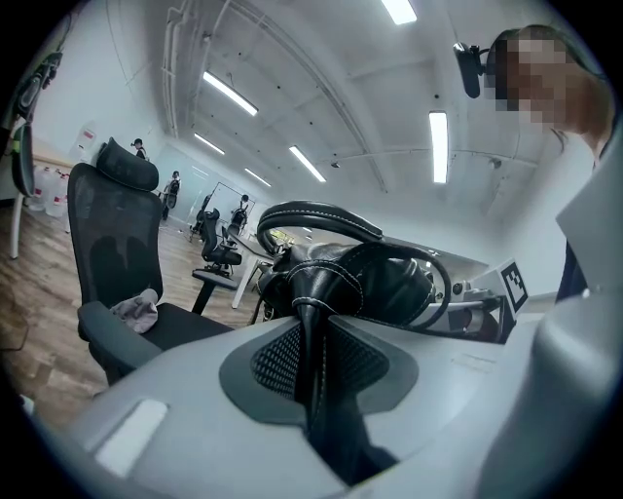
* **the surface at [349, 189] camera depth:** 14.6 ft
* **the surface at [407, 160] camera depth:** 8.2 ft
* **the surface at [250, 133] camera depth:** 12.6 ft
